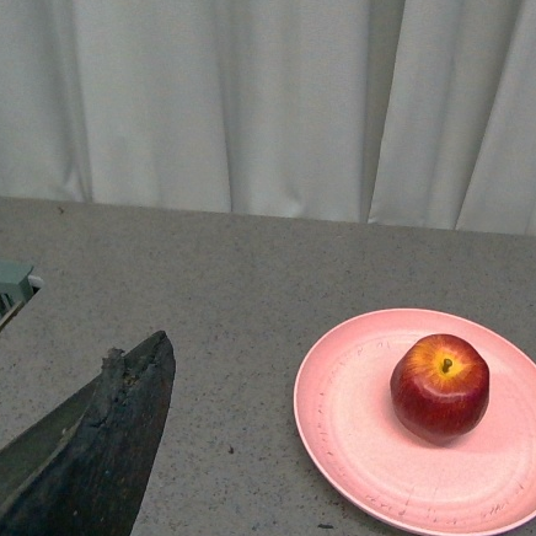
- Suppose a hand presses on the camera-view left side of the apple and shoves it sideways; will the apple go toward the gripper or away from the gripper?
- Away from the gripper
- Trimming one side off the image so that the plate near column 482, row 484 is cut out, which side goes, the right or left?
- Right
